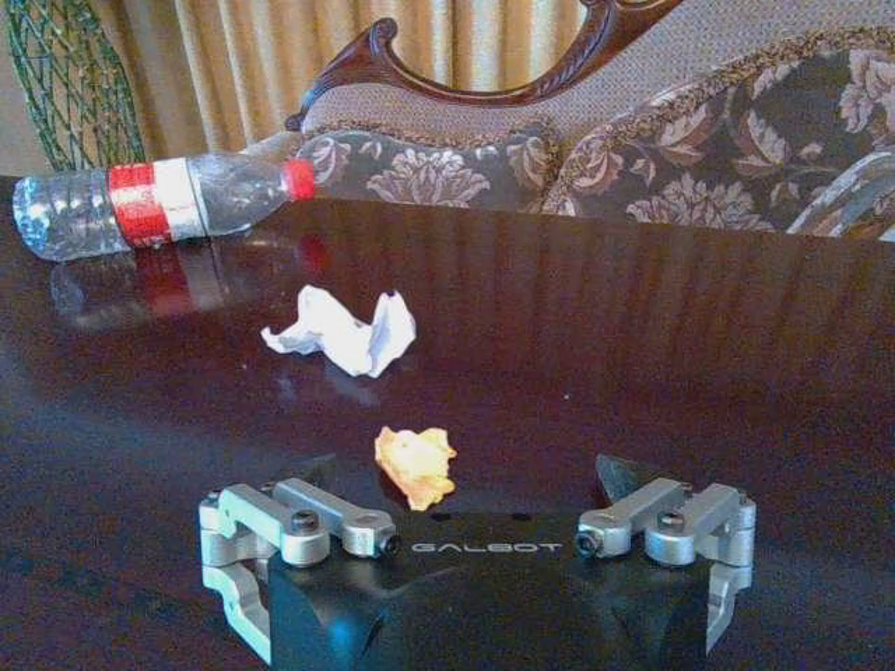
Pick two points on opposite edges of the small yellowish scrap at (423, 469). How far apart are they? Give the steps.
Physical size ≈ 2.8 cm
Edges: (380, 468), (448, 470)
Size in pixels = sqrt((448 - 380)^2 + (470 - 468)^2) = 68 px
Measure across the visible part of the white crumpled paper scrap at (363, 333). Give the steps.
Physical size ≈ 6.7 cm
Edges: (287, 328), (416, 337)
Size in pixels = sqrt((416 - 287)^2 + (337 - 328)^2) = 129 px
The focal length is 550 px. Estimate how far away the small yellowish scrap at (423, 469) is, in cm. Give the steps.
Distance from the camera = focal length * physical size / size in pixels = 550 * 2.8 / 68 = 22.6 cm
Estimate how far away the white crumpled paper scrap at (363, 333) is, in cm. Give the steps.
Distance from the camera = focal length * physical size / size in pixels = 550 * 6.7 / 129 = 28.6 cm
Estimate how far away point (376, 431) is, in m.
0.248
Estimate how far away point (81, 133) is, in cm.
190.5
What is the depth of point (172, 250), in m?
0.420
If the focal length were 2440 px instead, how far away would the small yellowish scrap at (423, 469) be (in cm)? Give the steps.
Distance from the camera = focal length * physical size / size in pixels = 2440 * 2.8 / 68 = 100.5 cm
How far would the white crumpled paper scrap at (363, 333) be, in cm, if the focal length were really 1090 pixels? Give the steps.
Distance from the camera = focal length * physical size / size in pixels = 1090 * 6.7 / 129 = 56.6 cm
